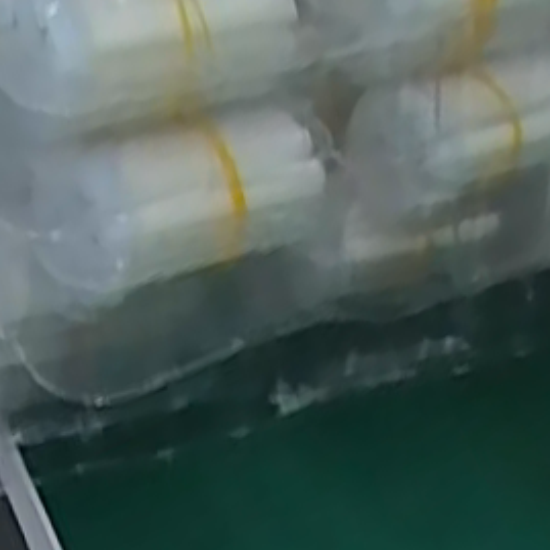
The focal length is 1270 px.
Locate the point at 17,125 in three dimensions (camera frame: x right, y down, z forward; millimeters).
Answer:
(-58, -33, 281)

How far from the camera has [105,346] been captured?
0.310m

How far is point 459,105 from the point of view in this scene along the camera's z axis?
1.072ft

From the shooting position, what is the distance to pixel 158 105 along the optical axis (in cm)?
29.2

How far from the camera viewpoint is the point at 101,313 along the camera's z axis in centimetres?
29.5

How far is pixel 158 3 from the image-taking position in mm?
276

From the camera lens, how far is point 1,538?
0.988 metres

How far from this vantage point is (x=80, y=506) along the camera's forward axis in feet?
1.143

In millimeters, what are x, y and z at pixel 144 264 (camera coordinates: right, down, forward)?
(-30, -2, 289)

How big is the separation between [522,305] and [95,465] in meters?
0.152

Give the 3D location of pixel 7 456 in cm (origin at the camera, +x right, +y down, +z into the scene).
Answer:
(-6.8, 4.6, 31.8)

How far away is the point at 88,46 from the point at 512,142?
0.418 feet

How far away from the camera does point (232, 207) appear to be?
29.1cm

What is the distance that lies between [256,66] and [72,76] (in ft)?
0.170

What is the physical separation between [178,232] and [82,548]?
4.70 inches

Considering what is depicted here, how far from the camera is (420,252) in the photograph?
36.3cm

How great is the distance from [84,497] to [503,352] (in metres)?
0.152
